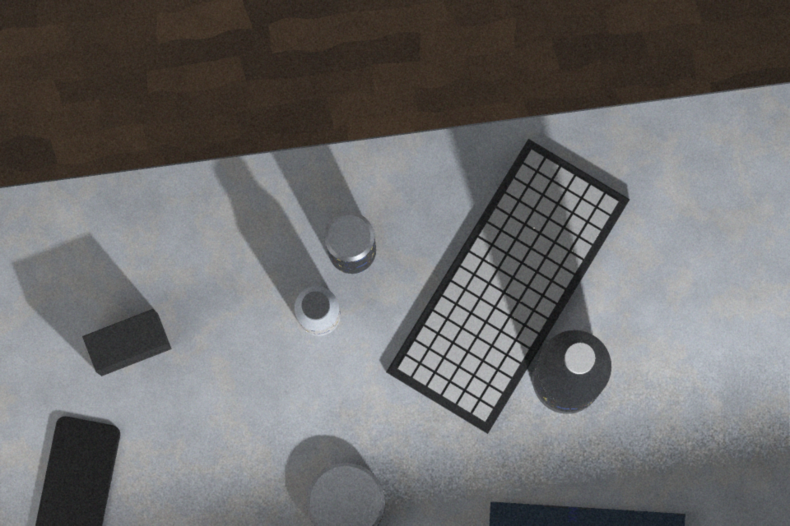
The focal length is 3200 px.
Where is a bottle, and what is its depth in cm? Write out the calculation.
Pixel: (571, 371)
Edges: (539, 356), (603, 388)
Size in the image = √((603 − 539)² + (388 − 356)²) = 72 px
Physical size ≈ 7.4 cm
Depth = focal length × physical size ÷ size in the image = 3200 × 7.4 ÷ 72 = 328.9 cm
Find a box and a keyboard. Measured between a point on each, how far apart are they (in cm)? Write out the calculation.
Box: pixel (127, 342), depth ≈ 344.7 cm
Keyboard: pixel (508, 286), depth ≈ 350.0 cm
Difference across the image ≈ 41.6 cm
Depth difference = 350.0 − 344.7 = 5.3 cm
Total distance = √(difference across the image² + depth difference²) = √(41.6² + 5.3²) = 41.9 cm
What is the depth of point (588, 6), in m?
4.46
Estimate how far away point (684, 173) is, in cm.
352.5
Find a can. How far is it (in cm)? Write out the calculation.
Pixel: (350, 242)
Edges: (326, 248), (373, 237)
Size in the image = √((373 − 326)² + (248 − 237)²) = 48 px
Physical size ≈ 5.1 cm
Depth = focal length × physical size ÷ size in the image = 3200 × 5.1 ÷ 48 = 340.0 cm
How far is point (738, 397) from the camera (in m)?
3.50
